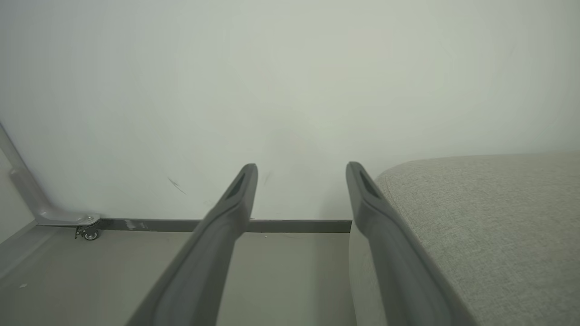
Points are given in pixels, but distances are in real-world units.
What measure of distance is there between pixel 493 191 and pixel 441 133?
12.48 inches

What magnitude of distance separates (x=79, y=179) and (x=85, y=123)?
207 millimetres

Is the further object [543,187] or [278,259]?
[278,259]

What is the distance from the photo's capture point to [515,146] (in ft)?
1.68

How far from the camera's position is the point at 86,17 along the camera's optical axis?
0.45 m

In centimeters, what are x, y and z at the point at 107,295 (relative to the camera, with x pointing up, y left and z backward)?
(-29.4, 47.1, -55.5)

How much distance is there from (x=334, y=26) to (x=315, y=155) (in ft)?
0.90

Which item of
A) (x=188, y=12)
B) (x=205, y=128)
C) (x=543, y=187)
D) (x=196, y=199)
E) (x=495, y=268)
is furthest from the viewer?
(x=196, y=199)

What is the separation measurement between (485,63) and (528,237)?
409 mm

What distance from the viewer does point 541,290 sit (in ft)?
0.50

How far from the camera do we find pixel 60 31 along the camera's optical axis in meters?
0.46

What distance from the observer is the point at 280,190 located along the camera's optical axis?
642 mm

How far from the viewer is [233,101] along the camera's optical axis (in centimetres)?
51.5

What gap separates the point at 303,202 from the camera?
65.9cm

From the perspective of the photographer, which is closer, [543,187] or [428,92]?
[543,187]

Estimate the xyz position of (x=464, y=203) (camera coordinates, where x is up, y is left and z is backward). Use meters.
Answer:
(-0.024, -0.188, -0.242)

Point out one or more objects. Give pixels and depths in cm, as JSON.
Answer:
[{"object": "castor", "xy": [91, 233], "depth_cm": 71.7}, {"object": "dark baseboard", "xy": [181, 224], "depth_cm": 73.3}, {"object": "seat", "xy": [489, 226], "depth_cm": 20.9}]

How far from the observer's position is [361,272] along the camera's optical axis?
13.00 inches
